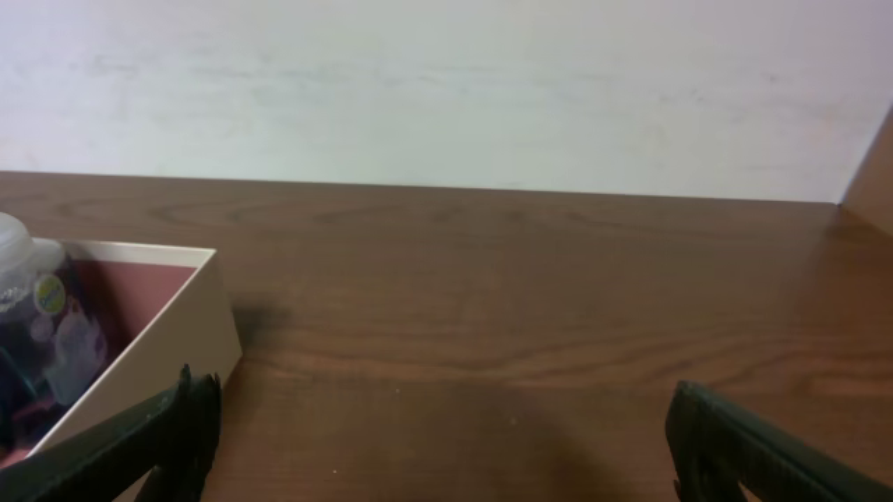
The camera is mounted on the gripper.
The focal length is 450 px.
1. How big is the sideways gap from the hand to the bottle seen at (x=53, y=347), and which way in centimetres? No need to be exact. Count right as positive.
-22
2. Going 9.5 centimetres along the direction the fingers point: short of the bottle seen at (x=53, y=347) still? Write 1 for yes and 0 for no.
1
